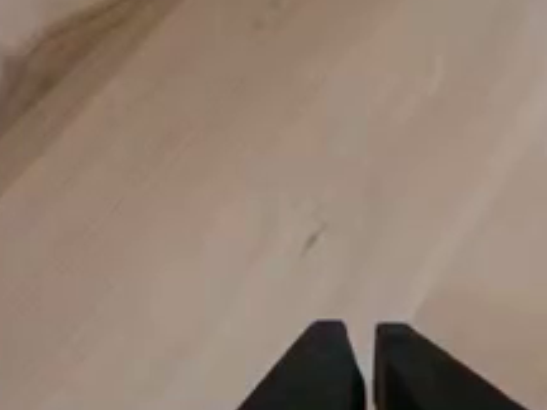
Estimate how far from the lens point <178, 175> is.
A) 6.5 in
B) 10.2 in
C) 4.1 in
A
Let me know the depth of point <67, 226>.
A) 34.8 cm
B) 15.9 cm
B
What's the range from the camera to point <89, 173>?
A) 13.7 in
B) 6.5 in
B
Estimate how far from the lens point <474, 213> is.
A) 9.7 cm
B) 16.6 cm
B
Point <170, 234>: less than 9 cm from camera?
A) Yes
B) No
B
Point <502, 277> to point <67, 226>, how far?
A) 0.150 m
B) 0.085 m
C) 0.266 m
B
